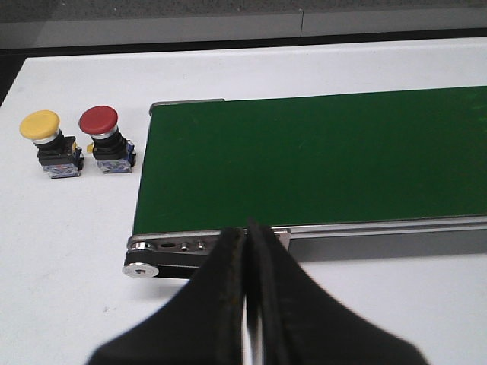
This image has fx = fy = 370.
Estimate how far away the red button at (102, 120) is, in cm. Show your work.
Actual size: about 3.7 cm
Endpoints: (79, 120), (116, 120)
Size in pixels = 116 - 79 = 37 px
Distance from the camera = focal length * actual size / size in pixels = 370 * 3.7 / 37 = 37.0 cm
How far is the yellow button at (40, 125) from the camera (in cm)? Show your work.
Actual size: about 3.7 cm
Endpoints: (20, 125), (58, 125)
Size in pixels = 58 - 20 = 38 px
Distance from the camera = focal length * actual size / size in pixels = 370 * 3.7 / 38 = 36.0 cm
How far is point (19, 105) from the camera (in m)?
0.51
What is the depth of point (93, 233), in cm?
38.4
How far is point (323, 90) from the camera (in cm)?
50.0
